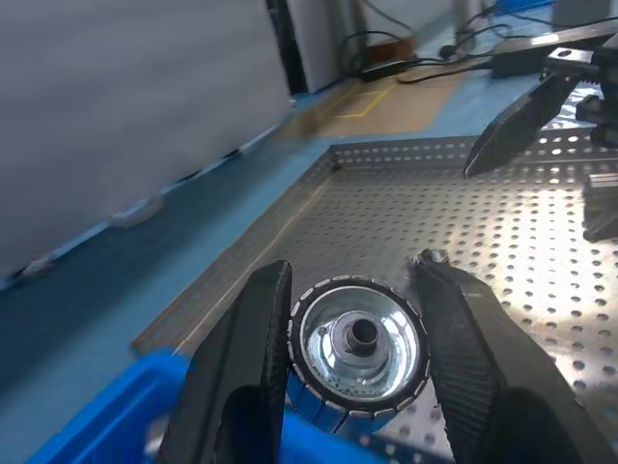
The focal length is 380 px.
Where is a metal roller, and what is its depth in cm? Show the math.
Location: (357, 338)
Endpoints: (358, 276), (358, 432)
Size in pixels = 432 − 276 = 156 px
Physical size ≈ 3.5 cm
Distance = focal length × physical size ÷ size in pixels = 380 × 3.5 ÷ 156 = 8.5 cm
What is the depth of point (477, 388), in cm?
6.4
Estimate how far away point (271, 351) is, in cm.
6.7
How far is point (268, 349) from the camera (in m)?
0.07
